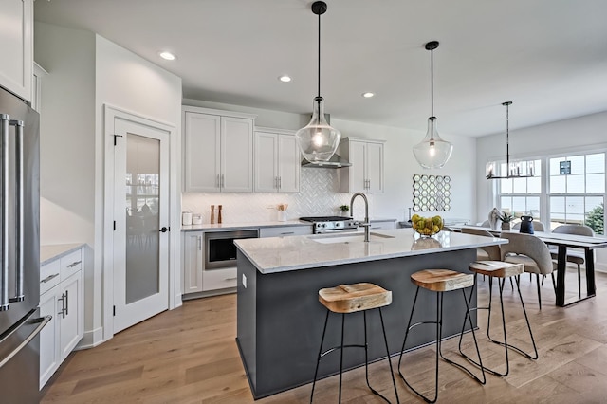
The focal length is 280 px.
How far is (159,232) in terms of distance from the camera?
3.14 m

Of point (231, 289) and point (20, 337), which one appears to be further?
point (231, 289)

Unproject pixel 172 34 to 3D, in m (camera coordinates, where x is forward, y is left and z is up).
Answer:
(2.55, 1.19, 1.51)

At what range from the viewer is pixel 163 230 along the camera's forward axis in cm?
316

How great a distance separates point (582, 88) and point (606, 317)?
2863 mm

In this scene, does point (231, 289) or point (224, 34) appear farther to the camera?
point (231, 289)

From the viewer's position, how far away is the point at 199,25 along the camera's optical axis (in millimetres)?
2416

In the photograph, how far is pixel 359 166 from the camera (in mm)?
5016

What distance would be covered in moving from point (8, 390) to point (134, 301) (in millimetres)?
1721

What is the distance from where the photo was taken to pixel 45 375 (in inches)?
74.0

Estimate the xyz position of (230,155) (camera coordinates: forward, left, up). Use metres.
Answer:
(4.03, 1.04, 0.67)

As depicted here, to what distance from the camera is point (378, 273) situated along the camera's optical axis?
2197 millimetres

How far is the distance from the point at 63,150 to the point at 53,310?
1.31m

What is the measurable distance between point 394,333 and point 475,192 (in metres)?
5.78

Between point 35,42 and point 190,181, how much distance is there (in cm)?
193

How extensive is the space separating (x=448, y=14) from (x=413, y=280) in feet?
6.87

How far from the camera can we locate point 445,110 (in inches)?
184

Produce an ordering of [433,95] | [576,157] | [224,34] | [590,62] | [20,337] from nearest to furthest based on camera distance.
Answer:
[20,337]
[224,34]
[590,62]
[433,95]
[576,157]

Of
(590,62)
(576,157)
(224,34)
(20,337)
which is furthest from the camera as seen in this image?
(576,157)

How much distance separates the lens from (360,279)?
2.12m

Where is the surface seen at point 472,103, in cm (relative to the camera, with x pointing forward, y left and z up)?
(436, -261, 152)

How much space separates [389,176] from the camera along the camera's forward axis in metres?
5.79

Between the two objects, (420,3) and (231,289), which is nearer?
(420,3)
